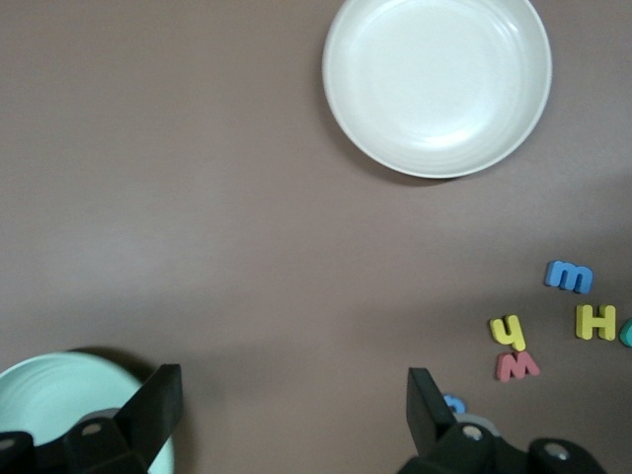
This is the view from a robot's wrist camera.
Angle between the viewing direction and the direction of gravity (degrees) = 3 deg
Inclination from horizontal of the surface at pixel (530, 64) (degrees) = 54 deg
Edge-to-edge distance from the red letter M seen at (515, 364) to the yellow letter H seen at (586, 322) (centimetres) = 4.6 centimetres
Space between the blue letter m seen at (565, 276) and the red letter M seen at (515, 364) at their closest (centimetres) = 6.4 centimetres
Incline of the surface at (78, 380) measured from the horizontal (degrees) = 12 deg
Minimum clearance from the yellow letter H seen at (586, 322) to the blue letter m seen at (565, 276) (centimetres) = 1.1 centimetres
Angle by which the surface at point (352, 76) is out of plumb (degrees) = 67 deg
